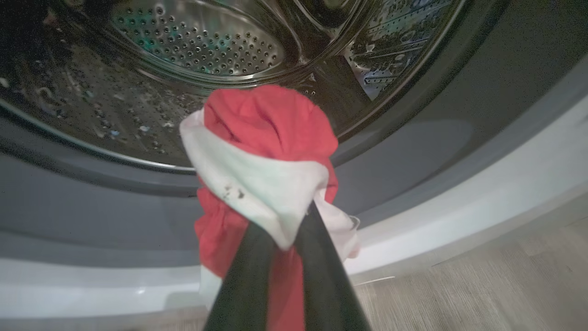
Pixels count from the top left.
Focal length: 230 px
The actual distance between the spot at pixel (542, 71) and the spot at pixel (376, 175) is close to 11.0 cm.
Measured from the camera, the spot at pixel (91, 241) is 14.1 cm away.
The spot at pixel (493, 233) sits 18.6 cm from the camera.
Of the spot at pixel (542, 71) and the spot at pixel (73, 254), the lower depth value goes to the spot at pixel (542, 71).
The segment joining the spot at pixel (465, 161) and the spot at pixel (493, 233) has a length of 10.9 cm.
The spot at pixel (161, 282) and the spot at pixel (91, 241) sit about 8.9 cm from each other.
Relative to the camera, the spot at pixel (376, 175) is deeper than the spot at pixel (465, 161) by 5.1 cm.
The spot at pixel (161, 282) is at a depth of 20.5 cm.
